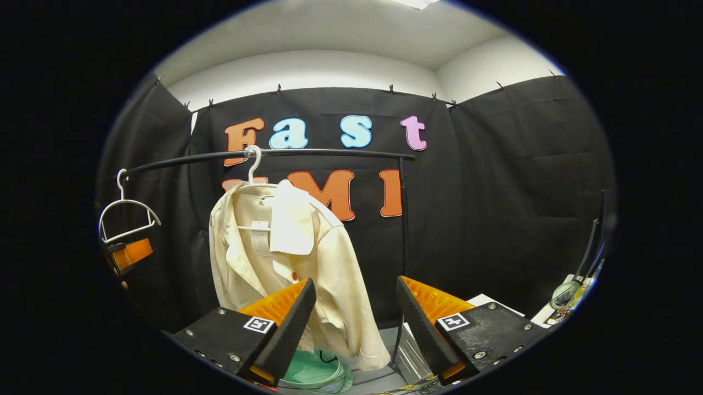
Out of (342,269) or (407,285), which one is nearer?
(407,285)

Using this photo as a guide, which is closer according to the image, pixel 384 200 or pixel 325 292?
pixel 325 292

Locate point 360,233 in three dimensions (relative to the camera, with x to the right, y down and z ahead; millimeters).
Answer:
(49, 229, 1072)

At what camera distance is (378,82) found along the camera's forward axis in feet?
3.602

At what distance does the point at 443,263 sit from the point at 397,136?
45.73 inches

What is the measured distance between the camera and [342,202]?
1.041 metres

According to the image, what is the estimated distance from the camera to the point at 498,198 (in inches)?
34.58

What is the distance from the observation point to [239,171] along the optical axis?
0.921 metres

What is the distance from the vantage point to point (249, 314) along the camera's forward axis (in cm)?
6.9

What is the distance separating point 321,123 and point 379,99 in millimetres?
491

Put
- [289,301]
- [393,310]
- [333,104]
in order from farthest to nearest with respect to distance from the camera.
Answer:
[393,310] → [333,104] → [289,301]

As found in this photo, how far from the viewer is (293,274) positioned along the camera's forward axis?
0.246m

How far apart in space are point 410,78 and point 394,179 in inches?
45.93

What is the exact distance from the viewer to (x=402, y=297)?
0.385 ft

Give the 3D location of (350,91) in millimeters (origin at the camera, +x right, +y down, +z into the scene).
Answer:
(-11, -911, 1036)

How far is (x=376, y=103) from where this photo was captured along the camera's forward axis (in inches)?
41.81

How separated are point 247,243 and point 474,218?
4.599 feet

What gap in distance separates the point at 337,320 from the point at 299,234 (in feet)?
0.631

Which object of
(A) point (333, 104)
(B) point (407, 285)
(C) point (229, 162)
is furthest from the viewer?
(A) point (333, 104)

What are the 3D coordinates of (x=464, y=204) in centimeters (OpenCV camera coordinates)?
(90.4, 2.5, 119.4)

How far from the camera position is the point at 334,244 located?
0.269m

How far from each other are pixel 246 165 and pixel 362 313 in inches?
42.10

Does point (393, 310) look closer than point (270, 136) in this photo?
No
